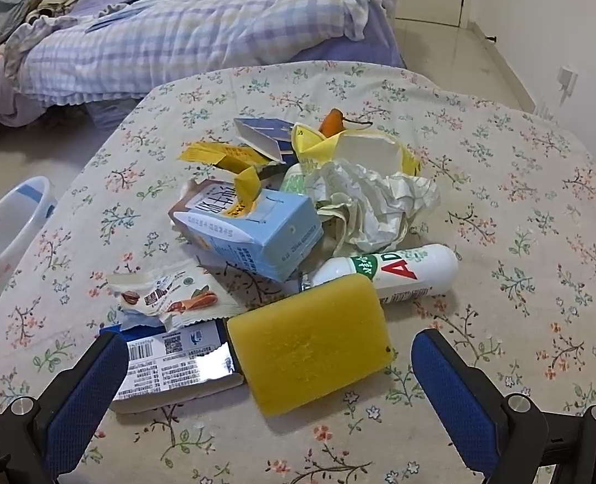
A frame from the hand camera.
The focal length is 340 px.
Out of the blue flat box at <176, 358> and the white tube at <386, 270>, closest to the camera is the blue flat box.
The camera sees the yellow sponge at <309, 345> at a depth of 18 cm.
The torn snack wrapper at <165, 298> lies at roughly 22 cm from the camera.
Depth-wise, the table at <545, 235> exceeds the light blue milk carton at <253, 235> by 9 cm.
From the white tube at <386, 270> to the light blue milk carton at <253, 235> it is 9 cm.
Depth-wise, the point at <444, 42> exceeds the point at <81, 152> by 84 cm.
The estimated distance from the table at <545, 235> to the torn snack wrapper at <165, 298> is 36 cm.
